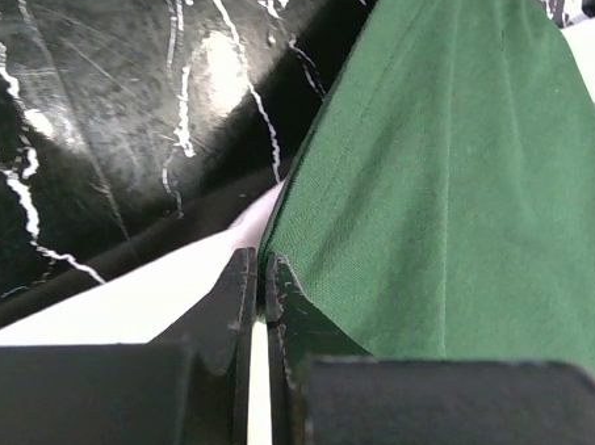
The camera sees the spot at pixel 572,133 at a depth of 273 mm.
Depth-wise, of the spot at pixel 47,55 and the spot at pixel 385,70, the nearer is the spot at pixel 47,55.
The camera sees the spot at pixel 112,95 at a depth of 139 mm.
